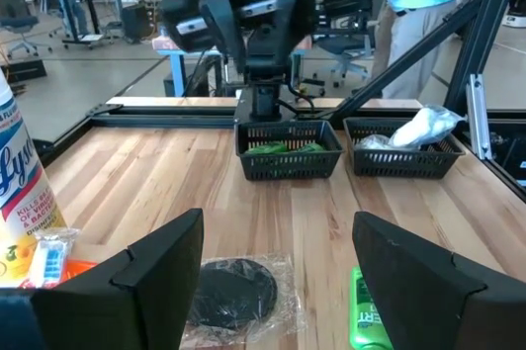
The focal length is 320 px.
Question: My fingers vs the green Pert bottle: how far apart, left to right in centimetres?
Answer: right 8.6

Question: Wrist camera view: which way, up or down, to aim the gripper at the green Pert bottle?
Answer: down

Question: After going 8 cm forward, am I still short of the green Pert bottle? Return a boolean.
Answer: True

